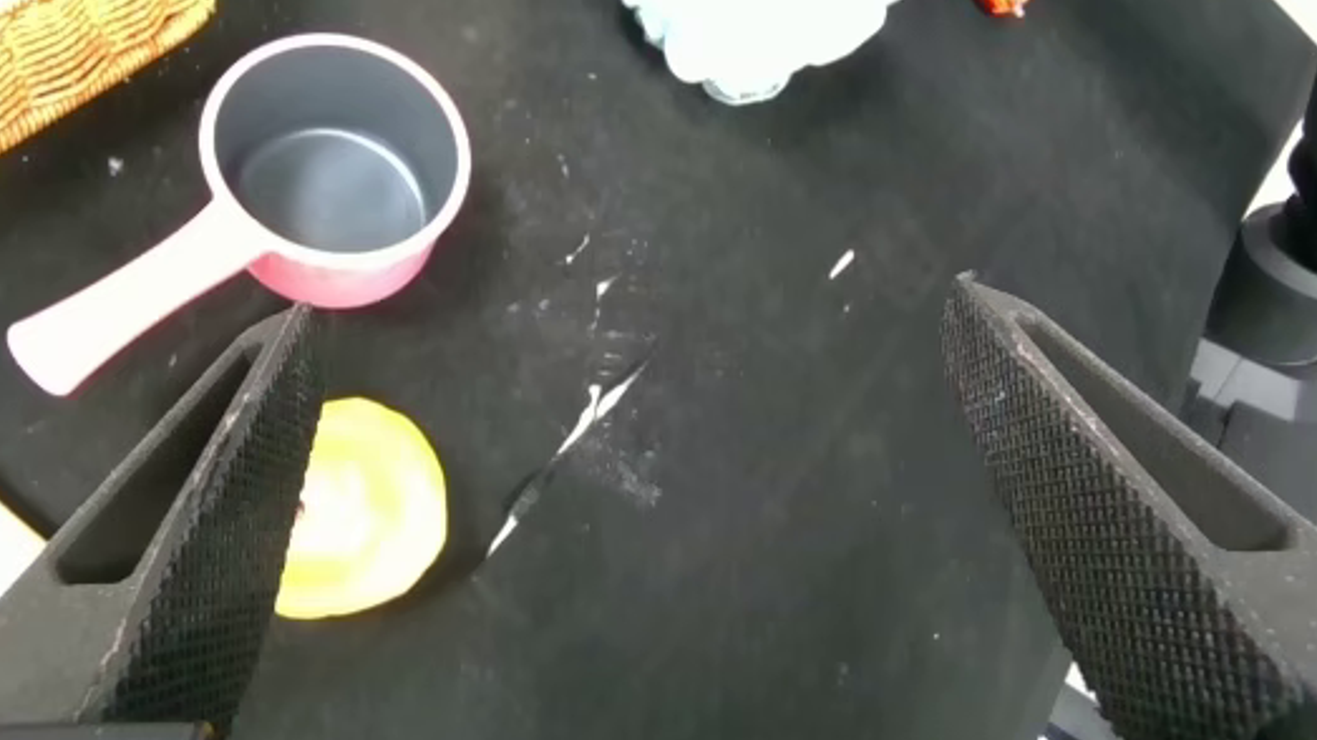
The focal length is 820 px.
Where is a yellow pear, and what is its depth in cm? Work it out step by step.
Location: (368, 509)
Edges: (351, 612), (398, 411)
Span in the image = √((398 - 351)² + (612 - 411)²) = 206 px
Real span ≈ 6.2 cm
Depth = focal length · real span / span in the image = 820 · 6.2 / 206 = 24.7 cm
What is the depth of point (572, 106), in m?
0.377
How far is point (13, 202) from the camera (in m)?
0.285
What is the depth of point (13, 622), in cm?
7.0
